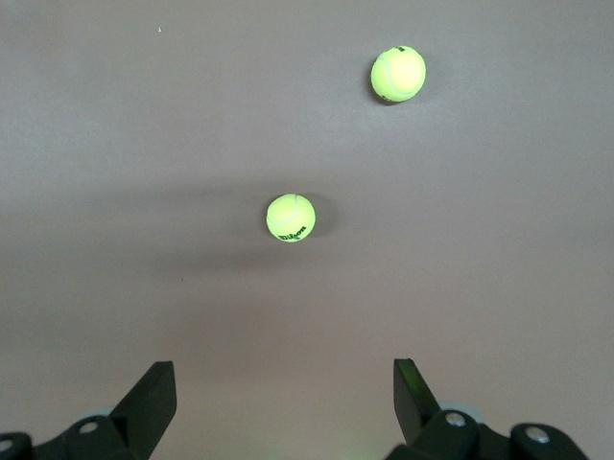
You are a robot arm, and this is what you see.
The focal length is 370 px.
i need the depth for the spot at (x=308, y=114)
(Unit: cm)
52.4 centimeters
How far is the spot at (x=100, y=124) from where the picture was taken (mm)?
537 millimeters
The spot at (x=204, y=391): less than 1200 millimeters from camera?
Yes
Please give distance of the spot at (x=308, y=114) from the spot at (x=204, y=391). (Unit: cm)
49.3 centimeters
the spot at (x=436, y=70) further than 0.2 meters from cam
Yes
